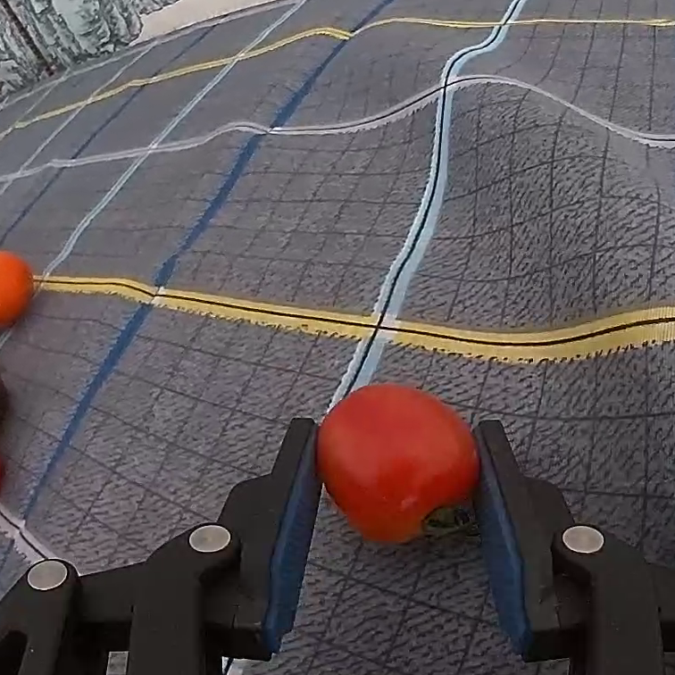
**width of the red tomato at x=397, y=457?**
2.9 centimetres, roughly.

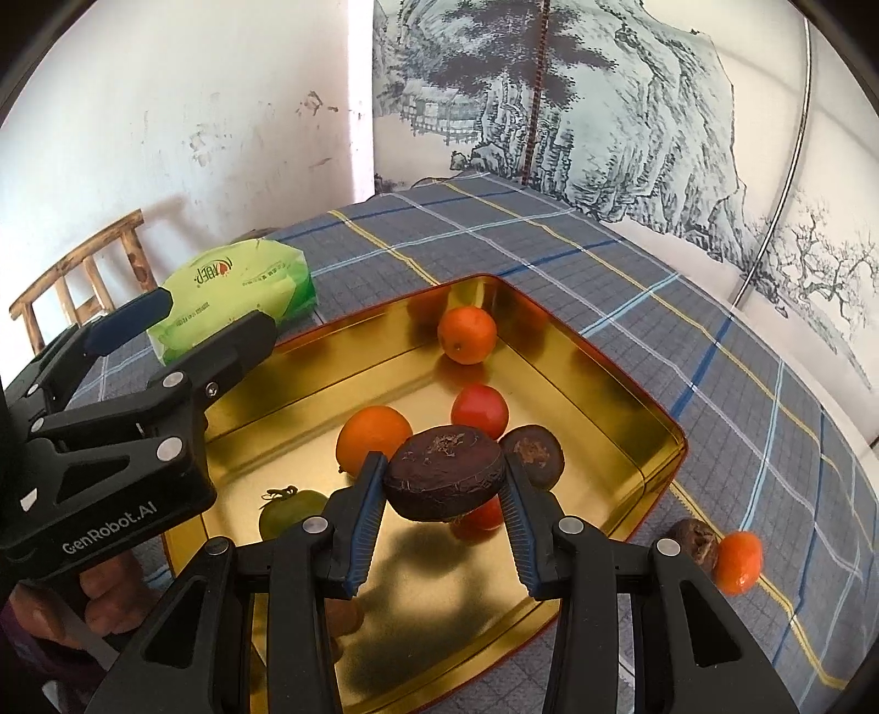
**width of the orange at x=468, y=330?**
3.8 centimetres, roughly.

